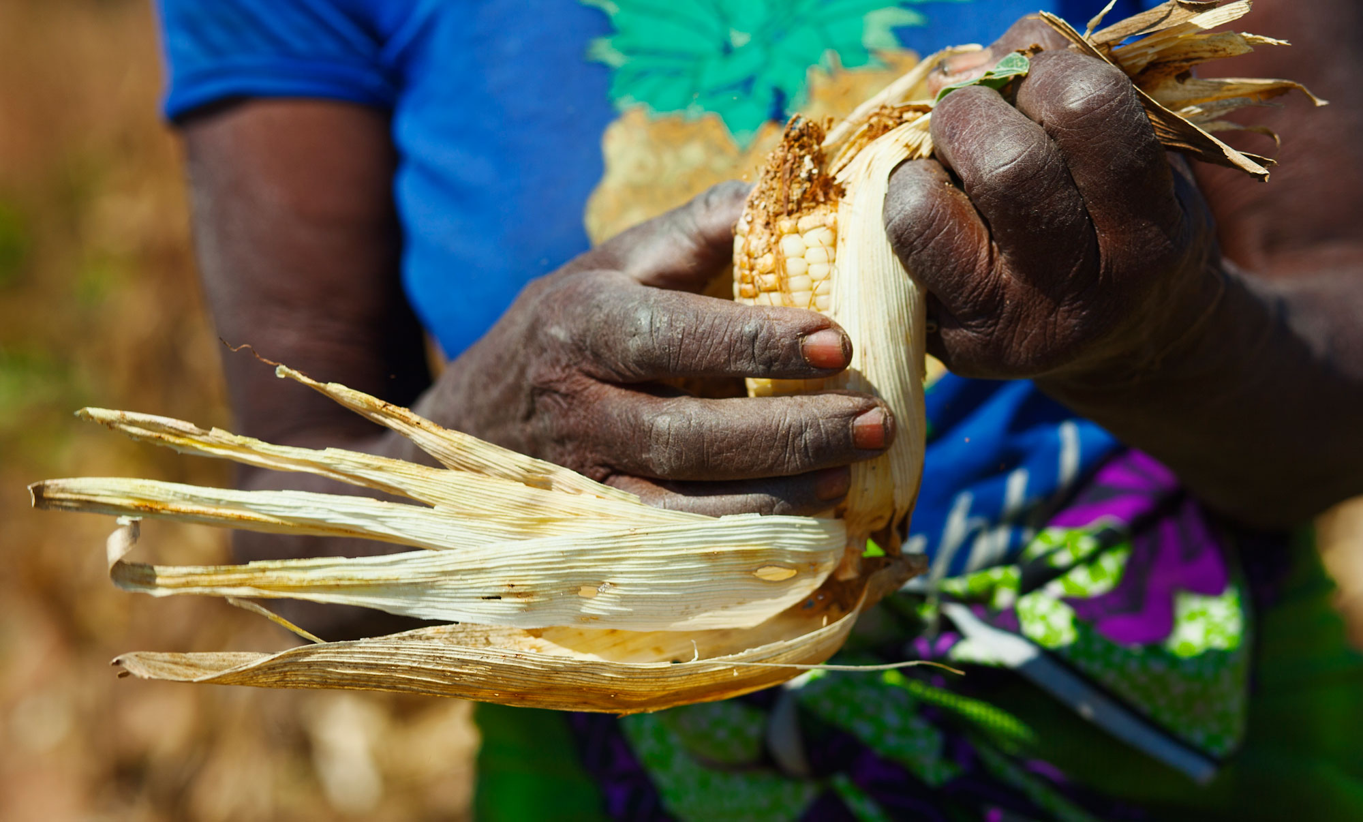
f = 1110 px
distance camera to the torn husk strip at (545, 658) (centimeters): 26.8
length (the torn husk strip at (545, 658)) (centimeters): 19.5
